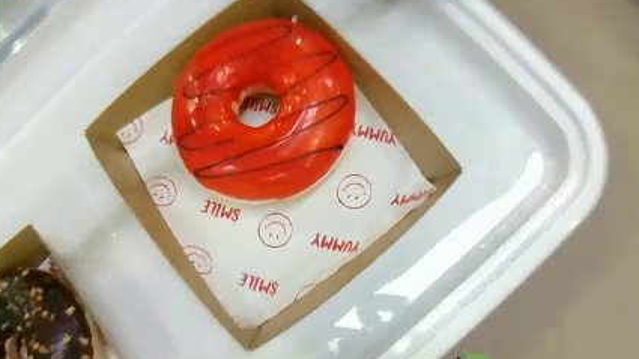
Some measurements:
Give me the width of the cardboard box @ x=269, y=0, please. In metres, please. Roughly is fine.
0.13 metres
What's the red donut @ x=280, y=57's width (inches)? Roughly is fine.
3 inches
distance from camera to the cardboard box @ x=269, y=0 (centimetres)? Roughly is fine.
27 centimetres
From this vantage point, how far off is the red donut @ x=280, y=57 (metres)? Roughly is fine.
0.25 metres
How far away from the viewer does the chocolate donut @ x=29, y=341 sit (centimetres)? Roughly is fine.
25 centimetres
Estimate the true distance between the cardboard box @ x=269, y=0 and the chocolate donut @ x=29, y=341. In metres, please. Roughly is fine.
0.22 metres
